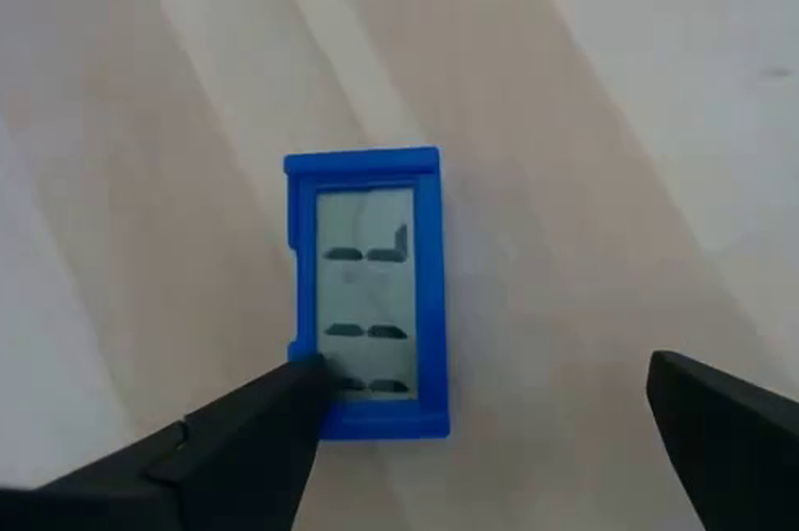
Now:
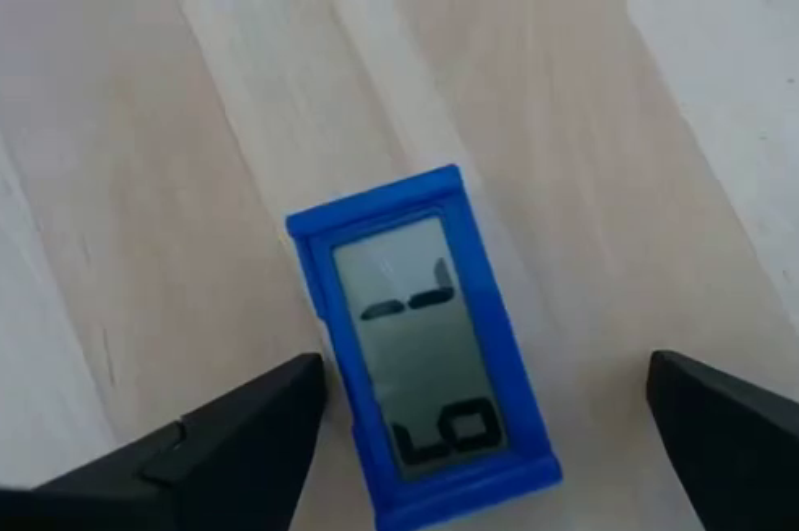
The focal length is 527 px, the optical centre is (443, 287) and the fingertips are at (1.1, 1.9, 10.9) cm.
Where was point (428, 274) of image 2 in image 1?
[390, 235]
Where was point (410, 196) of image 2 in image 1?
[394, 165]
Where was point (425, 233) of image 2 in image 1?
[398, 200]
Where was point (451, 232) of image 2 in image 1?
[419, 205]
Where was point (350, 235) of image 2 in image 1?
[335, 185]
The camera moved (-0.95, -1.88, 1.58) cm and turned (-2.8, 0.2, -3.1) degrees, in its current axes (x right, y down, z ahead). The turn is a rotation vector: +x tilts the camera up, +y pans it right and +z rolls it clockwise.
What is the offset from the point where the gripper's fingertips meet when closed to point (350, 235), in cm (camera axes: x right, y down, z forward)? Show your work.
Match in image 1: (335, 185)
Lens distortion: small
Corrected for the turn = (335, 185) rotated by (2.8, -0.2, 3.1) degrees = (338, 152)
Parallax in y = 152 − 235 = -83 px
Pixels from centre = 152 − 287 = -135 px
Depth = (focal length × move down − pixels from centre × move ahead) ÷ parallax = (527 × (-1.88) − (-135) × 1.58) ÷ (-83) = (-990.76 − (-213.3)) ÷ (-83) = -777.46 ÷ (-83) = 9.4 cm
Right of the camera = (x − centre x) × depth ÷ focal length = (350 − 443) × 9.4 ÷ 527 = -1.7 cm
Down from the camera = (y − centre y) × depth ÷ focal length = (235 − 287) × 9.4 ÷ 527 = -0.9 cm
From the fingertips = (right, down, depth) − fingertips = (-1.7, -0.9, 9.4) − (1.1, 1.9, 10.9) = (-2.8, -2.8, -1.5) cm
Is that point where the fingertips would close? no
